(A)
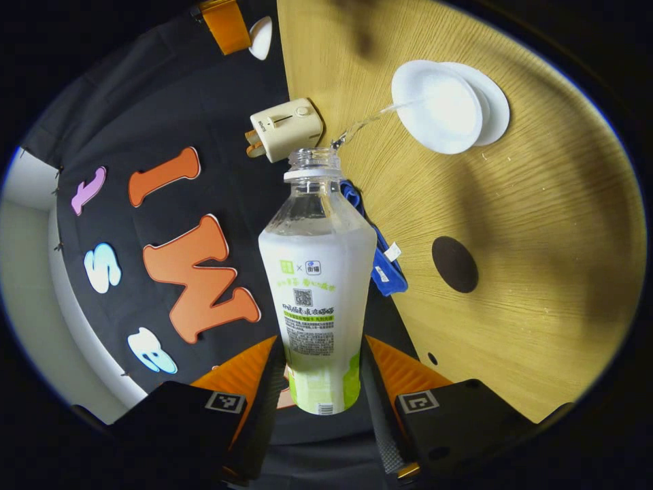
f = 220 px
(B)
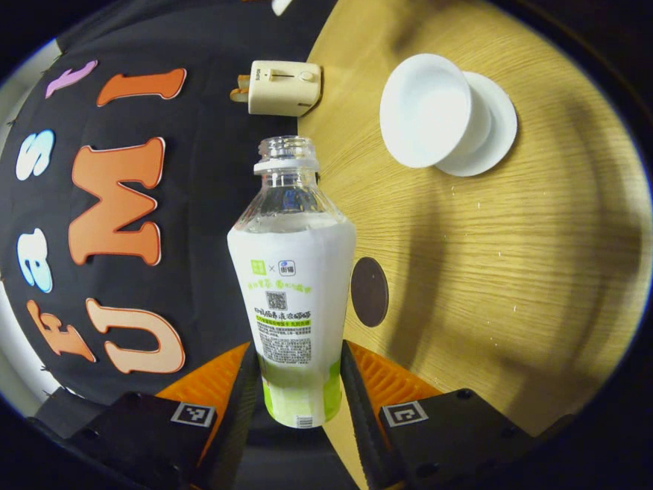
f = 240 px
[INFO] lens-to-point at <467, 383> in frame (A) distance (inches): 2.4
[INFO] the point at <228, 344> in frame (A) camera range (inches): 21.9
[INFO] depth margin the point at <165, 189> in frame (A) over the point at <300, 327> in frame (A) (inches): 17.9
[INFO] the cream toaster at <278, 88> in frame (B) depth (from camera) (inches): 15.5
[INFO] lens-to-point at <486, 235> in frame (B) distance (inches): 5.4
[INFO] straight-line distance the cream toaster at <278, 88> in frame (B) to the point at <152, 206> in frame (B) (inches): 17.1
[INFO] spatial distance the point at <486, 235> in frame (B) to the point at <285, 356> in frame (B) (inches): 5.9
